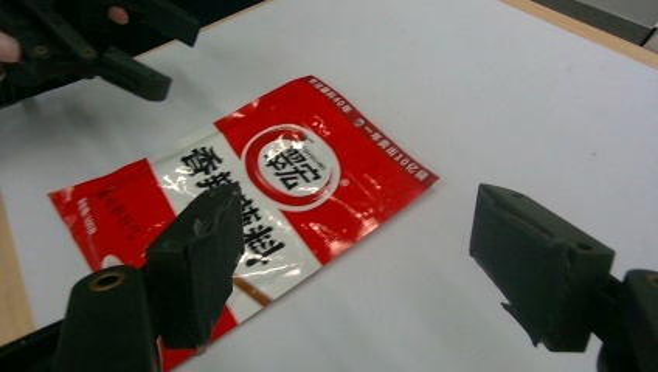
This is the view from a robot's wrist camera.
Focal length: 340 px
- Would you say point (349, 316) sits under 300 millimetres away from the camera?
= Yes
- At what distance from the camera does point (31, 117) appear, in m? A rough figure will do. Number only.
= 0.30
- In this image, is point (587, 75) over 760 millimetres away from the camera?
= No
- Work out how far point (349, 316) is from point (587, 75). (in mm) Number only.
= 302
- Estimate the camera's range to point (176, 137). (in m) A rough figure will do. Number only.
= 0.28
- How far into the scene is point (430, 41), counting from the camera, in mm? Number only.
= 339
